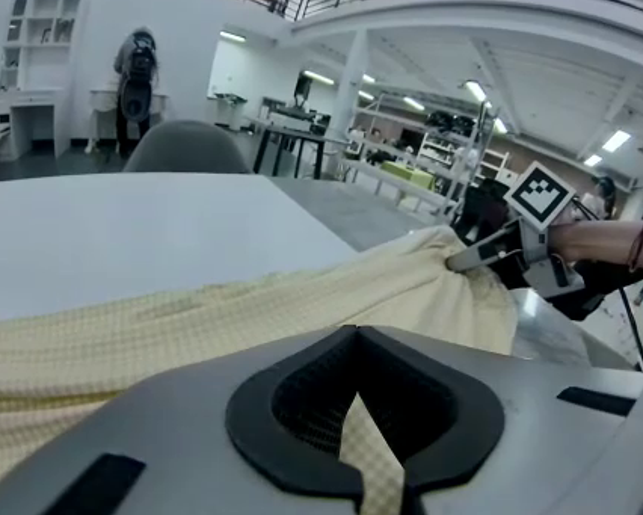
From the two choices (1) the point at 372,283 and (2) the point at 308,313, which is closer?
(2) the point at 308,313

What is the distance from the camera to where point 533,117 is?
10.019 feet

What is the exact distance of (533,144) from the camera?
3.865m

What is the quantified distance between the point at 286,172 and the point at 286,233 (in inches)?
121.14

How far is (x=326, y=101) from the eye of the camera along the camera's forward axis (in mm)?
6052

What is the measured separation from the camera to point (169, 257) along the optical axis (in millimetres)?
221

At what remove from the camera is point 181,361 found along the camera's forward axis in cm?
14.8

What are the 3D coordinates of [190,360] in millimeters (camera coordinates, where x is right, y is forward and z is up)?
(-92, 151, -74)

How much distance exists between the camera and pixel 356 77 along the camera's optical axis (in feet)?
8.831

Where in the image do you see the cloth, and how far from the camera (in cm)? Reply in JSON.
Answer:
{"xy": [165, 329], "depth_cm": 16.1}

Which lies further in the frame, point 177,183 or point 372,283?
point 177,183

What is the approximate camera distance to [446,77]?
326.9cm

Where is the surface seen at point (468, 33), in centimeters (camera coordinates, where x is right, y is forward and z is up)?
(158.5, 143.9, 243.0)

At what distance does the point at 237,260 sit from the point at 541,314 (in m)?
0.465

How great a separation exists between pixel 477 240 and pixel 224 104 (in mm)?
6074

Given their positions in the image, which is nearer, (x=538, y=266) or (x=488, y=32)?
(x=538, y=266)

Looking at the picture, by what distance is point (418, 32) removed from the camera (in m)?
1.845

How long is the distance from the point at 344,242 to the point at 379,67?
5829mm
